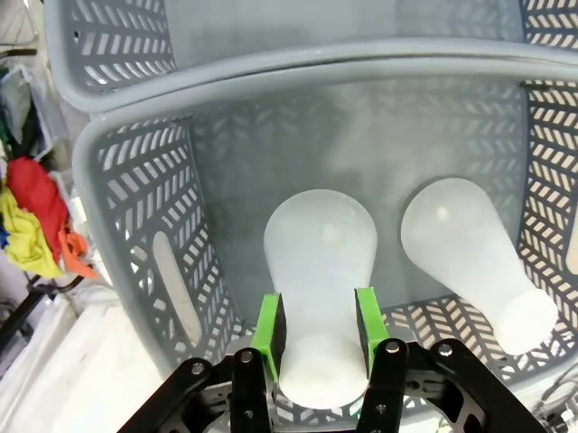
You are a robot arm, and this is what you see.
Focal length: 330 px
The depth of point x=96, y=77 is 0.121 m.
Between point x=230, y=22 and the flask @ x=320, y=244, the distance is 0.165 m.
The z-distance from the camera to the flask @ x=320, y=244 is 0.187 m.
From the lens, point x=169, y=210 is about 0.196 m away.
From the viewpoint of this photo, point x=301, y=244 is 0.190 m away.
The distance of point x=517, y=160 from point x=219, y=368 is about 0.281 m.
